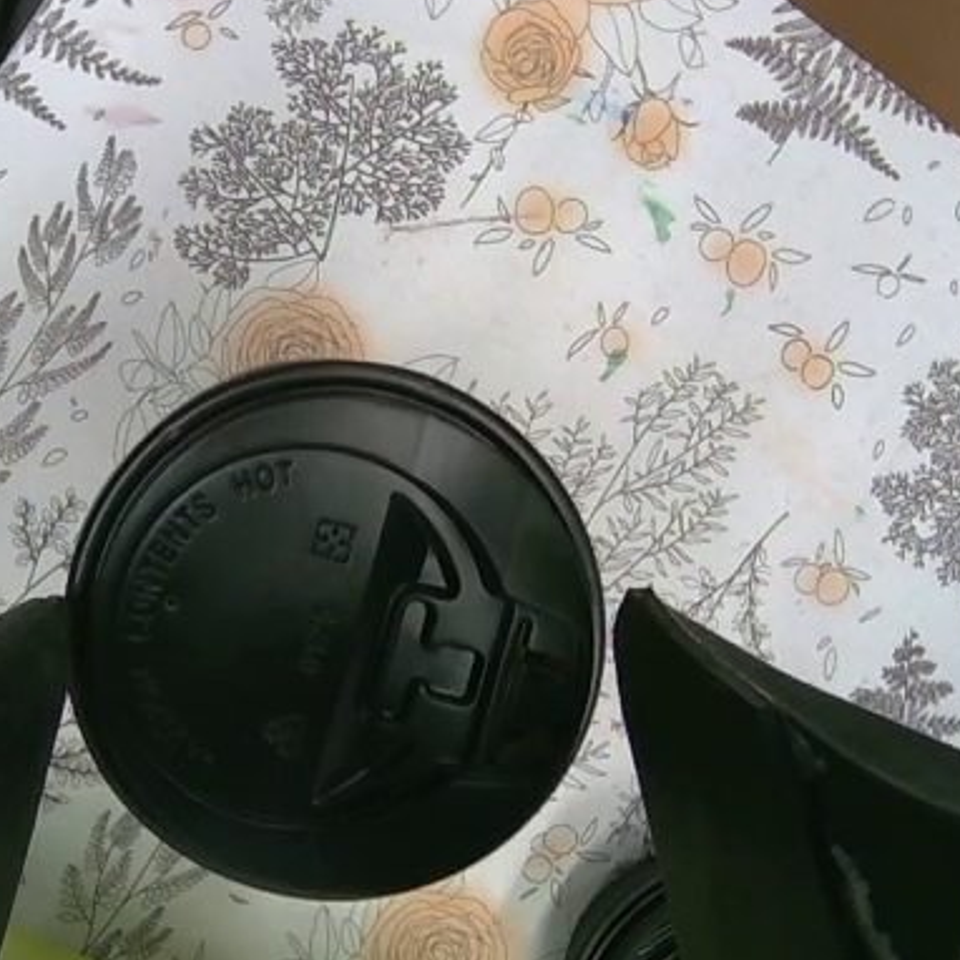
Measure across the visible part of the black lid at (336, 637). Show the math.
True span ≈ 8.3 cm
Edges: (336, 365), (336, 895)
Span in the image = 895 − 365 = 530 px
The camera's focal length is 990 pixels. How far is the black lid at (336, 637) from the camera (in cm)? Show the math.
Distance = focal length × true span ÷ span in the image = 990 × 8.3 ÷ 530 = 15.5 cm
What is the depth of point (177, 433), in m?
0.155
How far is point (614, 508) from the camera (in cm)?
27.4
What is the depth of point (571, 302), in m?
0.271
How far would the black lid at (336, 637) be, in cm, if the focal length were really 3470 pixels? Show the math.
Distance = focal length × true span ÷ span in the image = 3470 × 8.3 ÷ 530 = 54.3 cm
